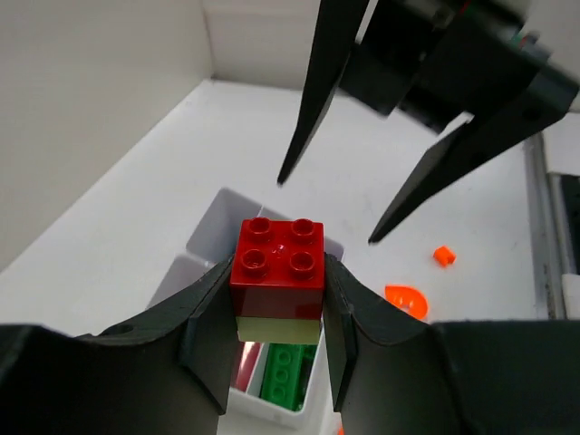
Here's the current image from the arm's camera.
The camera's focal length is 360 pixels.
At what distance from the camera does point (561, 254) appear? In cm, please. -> Looks like 46.7 cm.
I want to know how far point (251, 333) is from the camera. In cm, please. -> It's roughly 13.7 cm from the lens.
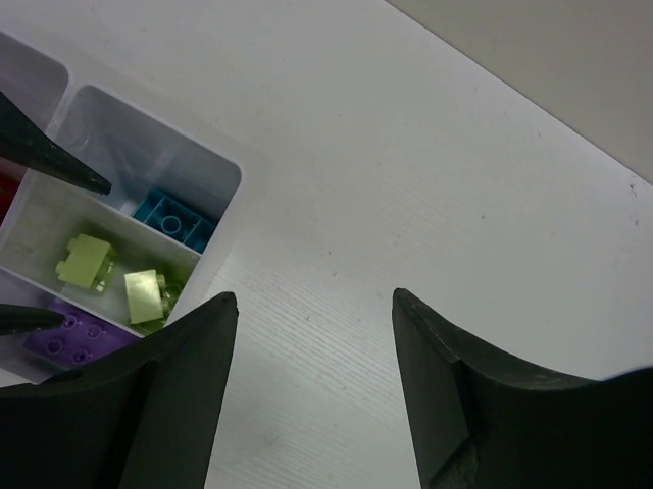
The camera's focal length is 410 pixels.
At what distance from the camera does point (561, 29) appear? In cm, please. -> Looks like 37.2 cm.
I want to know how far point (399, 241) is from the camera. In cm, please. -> It's roughly 37.0 cm from the lens.
